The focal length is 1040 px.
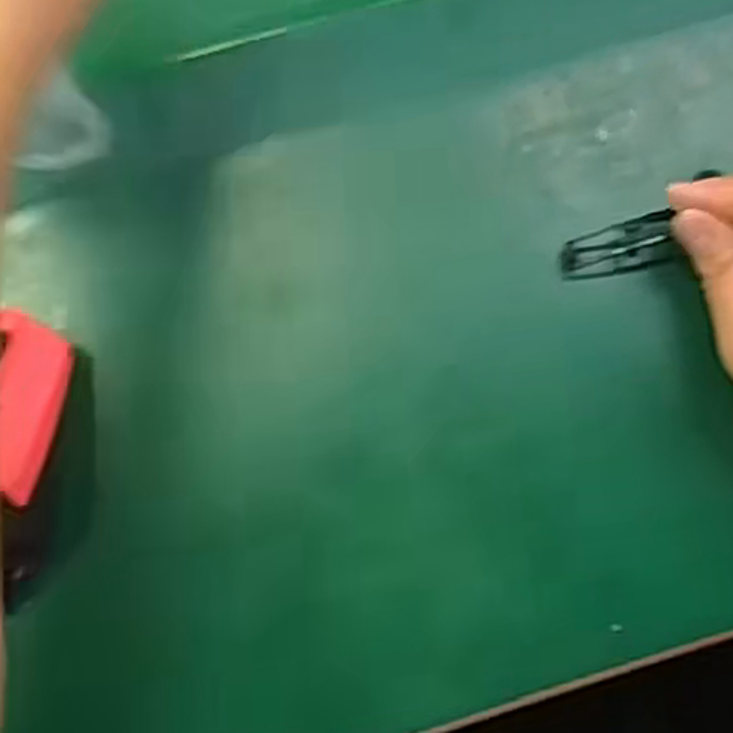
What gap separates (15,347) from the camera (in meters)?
0.417

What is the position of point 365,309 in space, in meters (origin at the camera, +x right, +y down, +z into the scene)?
(0.001, -0.027, 0.467)

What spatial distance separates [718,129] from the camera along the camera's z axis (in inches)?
17.38

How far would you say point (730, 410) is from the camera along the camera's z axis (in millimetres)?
413

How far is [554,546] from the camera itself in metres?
0.414

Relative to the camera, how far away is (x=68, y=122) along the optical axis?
0.394 m

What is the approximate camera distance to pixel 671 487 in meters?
0.411

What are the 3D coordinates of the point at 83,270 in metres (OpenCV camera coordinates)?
(-0.125, -0.044, 0.474)

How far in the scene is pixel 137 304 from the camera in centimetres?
48.5

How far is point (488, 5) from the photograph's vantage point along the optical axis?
18.43 inches

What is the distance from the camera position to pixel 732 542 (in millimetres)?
403

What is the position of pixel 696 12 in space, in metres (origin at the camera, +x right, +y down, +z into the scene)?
(0.150, -0.161, 0.456)
